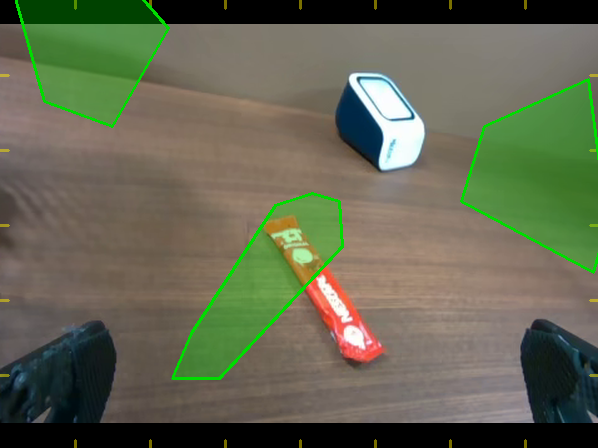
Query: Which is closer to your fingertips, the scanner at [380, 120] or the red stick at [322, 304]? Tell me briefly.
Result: Closer one's the red stick.
